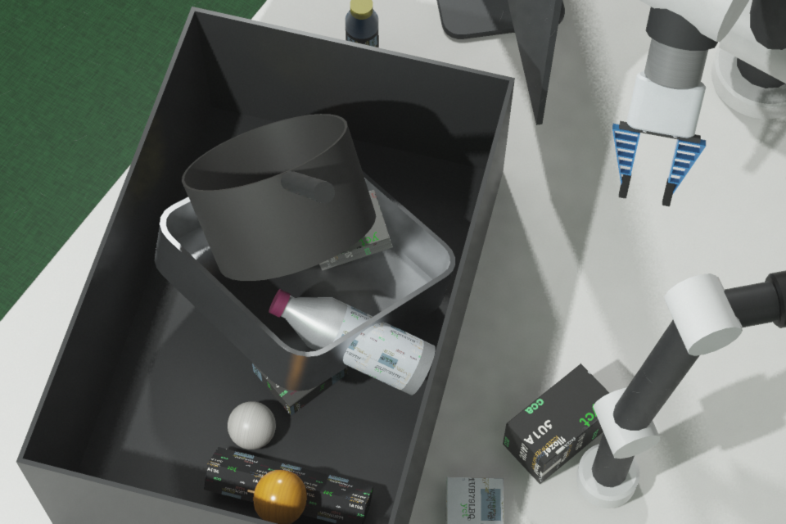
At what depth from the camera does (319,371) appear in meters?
1.856

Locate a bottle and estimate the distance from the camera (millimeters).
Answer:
(368, 349), 1872 millimeters

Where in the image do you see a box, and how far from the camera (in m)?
(319, 486), 1.887 m

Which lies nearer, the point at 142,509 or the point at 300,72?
the point at 142,509

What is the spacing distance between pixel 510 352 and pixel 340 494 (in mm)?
292

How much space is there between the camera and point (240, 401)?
198.5 centimetres

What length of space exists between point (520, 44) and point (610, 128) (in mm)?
170

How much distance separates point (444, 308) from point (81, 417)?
46.4cm

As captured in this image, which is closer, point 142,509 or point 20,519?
point 142,509

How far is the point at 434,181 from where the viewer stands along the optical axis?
2.124m

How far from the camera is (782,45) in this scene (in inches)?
80.64

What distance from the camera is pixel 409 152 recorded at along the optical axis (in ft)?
7.031

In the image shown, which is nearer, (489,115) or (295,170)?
(295,170)

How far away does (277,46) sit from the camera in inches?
78.80

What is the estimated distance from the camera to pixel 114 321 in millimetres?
1948

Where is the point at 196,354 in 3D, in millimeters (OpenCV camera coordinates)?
(-240, 114, 2013)

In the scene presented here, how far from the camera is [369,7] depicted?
2.111 metres

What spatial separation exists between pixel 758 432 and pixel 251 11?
1.583 meters

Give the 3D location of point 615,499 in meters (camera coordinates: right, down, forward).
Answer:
(0.257, 0.274, 1.900)
